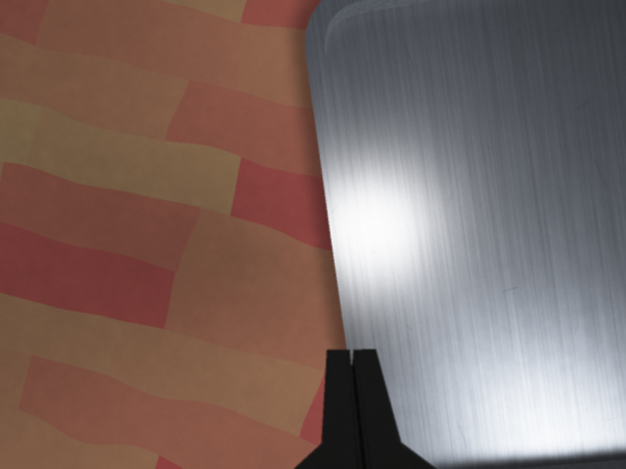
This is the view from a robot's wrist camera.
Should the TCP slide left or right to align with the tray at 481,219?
right

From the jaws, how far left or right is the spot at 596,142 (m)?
right: 0.103

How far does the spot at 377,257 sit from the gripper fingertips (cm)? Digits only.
6.5

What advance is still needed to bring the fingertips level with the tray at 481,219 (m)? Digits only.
0.068

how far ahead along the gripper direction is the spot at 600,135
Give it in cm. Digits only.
8.3

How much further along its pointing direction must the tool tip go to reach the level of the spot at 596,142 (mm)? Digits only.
82

